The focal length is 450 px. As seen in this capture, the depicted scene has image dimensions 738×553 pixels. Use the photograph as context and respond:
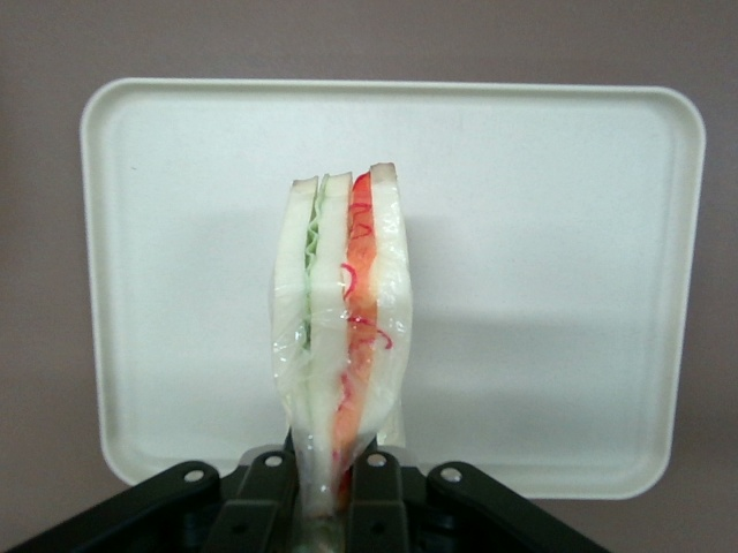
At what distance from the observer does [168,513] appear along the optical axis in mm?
98

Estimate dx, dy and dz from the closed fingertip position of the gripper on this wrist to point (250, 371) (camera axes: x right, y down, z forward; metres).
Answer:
(-0.070, 0.008, 0.138)

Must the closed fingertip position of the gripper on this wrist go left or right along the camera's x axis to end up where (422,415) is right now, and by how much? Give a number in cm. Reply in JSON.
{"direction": "right", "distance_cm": 4.6}

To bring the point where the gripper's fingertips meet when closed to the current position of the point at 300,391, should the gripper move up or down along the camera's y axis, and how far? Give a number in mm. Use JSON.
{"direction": "up", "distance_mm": 20}

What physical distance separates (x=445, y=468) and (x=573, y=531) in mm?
31

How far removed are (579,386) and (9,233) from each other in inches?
15.44

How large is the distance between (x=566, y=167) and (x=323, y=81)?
0.16 m

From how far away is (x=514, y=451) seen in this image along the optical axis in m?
0.31

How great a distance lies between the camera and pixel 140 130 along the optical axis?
0.923 feet

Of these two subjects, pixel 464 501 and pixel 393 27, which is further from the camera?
pixel 393 27

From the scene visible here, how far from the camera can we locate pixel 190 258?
0.29m

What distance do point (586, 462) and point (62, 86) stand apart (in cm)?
42.4

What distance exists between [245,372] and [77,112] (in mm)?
198

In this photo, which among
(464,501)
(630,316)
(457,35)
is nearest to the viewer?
(464,501)

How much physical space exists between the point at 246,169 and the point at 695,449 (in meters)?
0.36

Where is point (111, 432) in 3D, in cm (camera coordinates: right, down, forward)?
(-18.0, 10.3, 30.6)

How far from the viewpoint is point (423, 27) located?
0.894ft

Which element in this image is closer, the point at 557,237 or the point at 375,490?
the point at 375,490

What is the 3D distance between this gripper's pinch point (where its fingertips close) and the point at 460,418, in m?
0.16

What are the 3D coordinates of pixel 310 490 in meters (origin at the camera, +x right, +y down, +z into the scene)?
(-0.017, 0.057, 0.122)

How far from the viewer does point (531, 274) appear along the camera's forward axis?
291 millimetres

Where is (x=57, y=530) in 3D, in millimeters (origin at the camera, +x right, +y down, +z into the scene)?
(-64, 50, 90)

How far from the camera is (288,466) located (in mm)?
115

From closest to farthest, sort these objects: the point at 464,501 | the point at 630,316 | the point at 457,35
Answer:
1. the point at 464,501
2. the point at 457,35
3. the point at 630,316

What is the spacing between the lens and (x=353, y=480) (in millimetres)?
109

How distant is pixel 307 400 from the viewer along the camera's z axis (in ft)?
0.43

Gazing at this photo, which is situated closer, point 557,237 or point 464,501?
point 464,501
